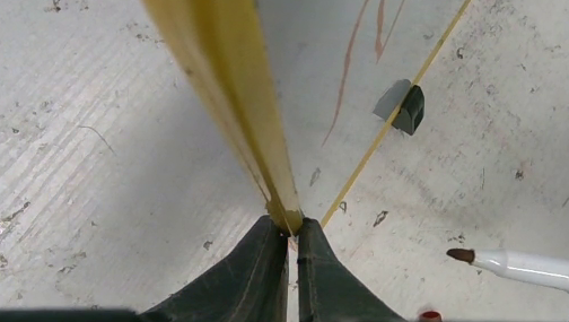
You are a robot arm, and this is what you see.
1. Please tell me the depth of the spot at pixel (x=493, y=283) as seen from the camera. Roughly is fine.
28 cm.
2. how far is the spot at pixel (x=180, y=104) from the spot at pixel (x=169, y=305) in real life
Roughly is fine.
16 cm.
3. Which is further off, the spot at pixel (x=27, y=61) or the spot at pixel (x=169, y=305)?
The spot at pixel (x=27, y=61).
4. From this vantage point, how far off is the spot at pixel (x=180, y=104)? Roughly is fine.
23 cm.
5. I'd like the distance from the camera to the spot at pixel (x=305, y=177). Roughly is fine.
24 cm.
